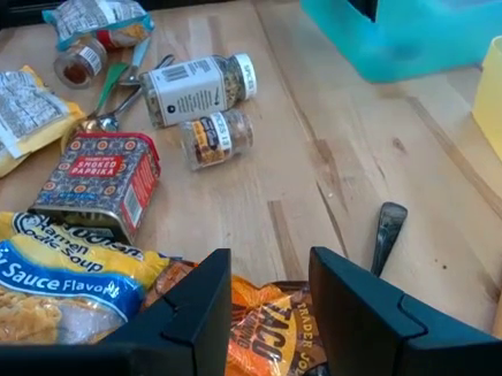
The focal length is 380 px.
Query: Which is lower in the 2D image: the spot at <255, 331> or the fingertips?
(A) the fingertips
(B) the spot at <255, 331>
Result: (B) the spot at <255, 331>
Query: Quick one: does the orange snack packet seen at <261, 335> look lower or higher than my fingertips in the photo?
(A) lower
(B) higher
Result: (A) lower
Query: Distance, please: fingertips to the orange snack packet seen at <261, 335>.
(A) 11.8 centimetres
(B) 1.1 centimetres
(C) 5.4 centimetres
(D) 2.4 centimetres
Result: (A) 11.8 centimetres
